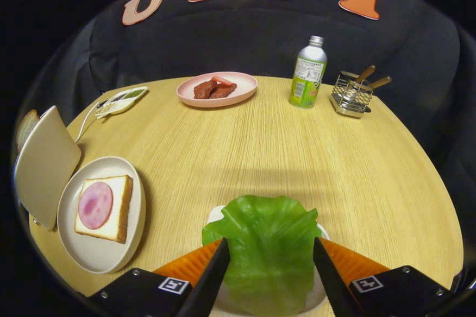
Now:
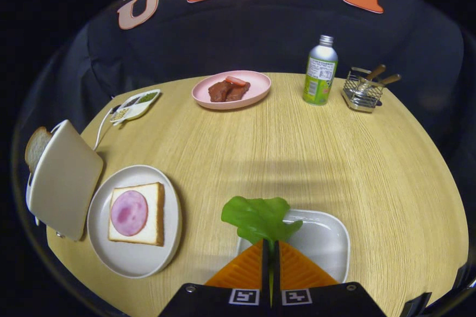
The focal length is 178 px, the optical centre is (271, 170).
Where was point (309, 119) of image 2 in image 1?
[294, 121]
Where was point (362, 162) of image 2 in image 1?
[348, 165]
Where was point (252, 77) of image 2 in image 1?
[240, 78]
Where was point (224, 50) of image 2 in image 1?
[215, 52]
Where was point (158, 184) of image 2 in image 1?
[127, 177]
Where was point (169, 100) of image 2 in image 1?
[154, 97]
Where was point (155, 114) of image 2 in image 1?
[139, 110]
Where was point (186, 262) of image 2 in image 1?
[146, 262]
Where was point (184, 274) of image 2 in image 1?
hidden
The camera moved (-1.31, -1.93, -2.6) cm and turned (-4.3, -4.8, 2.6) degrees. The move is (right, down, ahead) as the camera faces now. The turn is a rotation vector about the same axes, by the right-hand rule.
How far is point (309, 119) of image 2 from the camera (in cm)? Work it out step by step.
Match in image 1: (294, 121)
Lens distortion: too large to triangulate
Estimated depth: about 37.1 cm
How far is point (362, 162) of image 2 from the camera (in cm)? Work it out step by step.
Match in image 1: (348, 165)
Lens distortion: too large to triangulate
Estimated depth: about 30.2 cm
